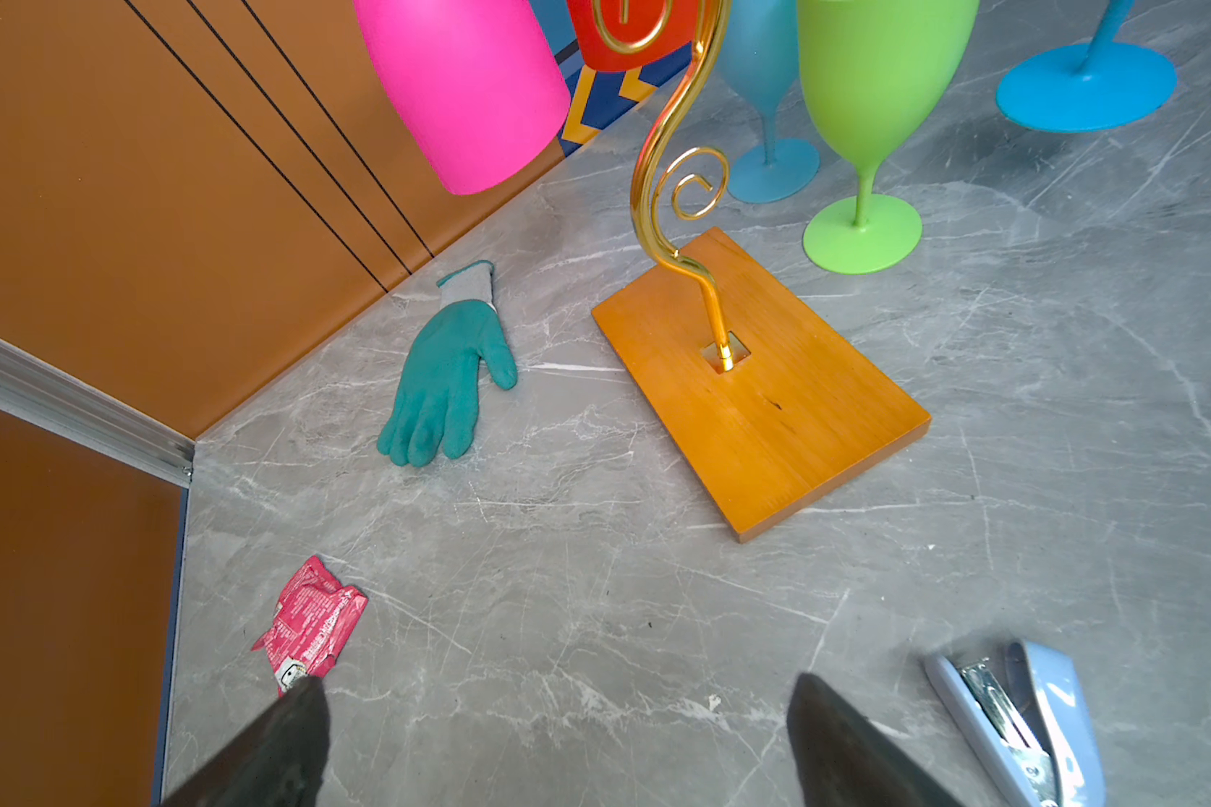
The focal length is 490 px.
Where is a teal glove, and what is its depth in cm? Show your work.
Pixel: (434, 417)
Opposite edges: (393, 461), (497, 317)
Apparent size = sqrt((497 - 393)^2 + (461 - 317)^2) = 178 px
Real size ≈ 15.4 cm
Depth = focal length * real size / apparent size = 490 * 15.4 / 178 = 42.4 cm
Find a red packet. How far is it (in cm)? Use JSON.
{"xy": [318, 607], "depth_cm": 38.2}
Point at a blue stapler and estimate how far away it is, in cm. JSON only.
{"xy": [1027, 730], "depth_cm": 19.5}
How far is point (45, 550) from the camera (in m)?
0.449
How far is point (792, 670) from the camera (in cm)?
25.3
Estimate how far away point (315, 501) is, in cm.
46.2
